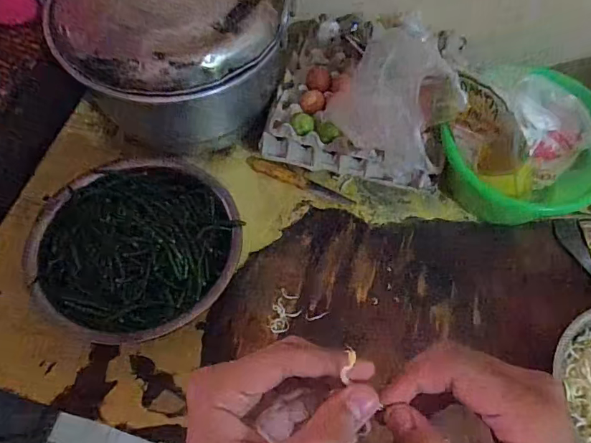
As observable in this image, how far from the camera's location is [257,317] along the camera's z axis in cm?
75.1

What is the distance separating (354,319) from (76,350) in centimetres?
44.8

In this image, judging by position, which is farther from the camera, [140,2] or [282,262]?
[282,262]

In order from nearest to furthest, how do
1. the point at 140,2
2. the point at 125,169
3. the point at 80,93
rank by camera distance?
the point at 140,2 → the point at 125,169 → the point at 80,93

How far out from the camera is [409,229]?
32.33 inches

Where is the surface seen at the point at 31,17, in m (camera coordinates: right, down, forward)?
(-0.459, -0.356, 0.811)

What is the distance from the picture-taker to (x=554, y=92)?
762mm

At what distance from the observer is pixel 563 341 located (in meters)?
0.67

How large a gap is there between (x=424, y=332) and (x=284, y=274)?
251mm

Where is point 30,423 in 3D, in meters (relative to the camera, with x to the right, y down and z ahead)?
(-0.670, 0.512, 1.176)

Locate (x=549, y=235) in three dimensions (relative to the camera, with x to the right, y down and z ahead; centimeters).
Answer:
(45.1, 2.5, 79.9)

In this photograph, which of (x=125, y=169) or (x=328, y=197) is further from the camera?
(x=328, y=197)

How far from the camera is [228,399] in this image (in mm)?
241

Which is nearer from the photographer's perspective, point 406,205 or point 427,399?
point 427,399

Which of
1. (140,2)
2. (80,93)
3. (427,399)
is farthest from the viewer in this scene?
(80,93)

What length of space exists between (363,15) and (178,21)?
1.289 ft

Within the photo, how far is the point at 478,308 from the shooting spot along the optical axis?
74.5 centimetres

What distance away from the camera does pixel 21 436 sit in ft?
3.79

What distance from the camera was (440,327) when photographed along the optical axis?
2.430ft

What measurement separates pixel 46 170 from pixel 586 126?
0.97m

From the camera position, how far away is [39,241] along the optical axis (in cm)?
70.2

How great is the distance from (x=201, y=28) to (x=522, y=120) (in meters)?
0.55

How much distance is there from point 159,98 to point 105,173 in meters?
0.18
